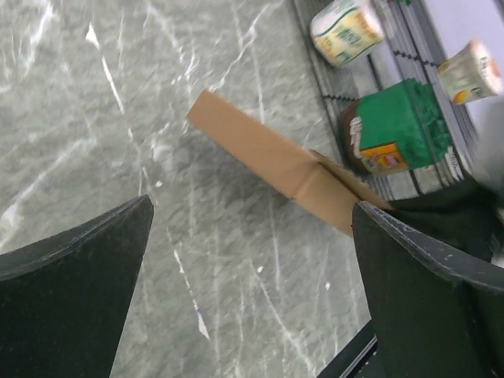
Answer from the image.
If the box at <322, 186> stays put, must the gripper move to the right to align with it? yep
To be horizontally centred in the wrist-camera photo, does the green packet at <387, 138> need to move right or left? left
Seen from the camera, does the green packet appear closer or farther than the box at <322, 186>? farther
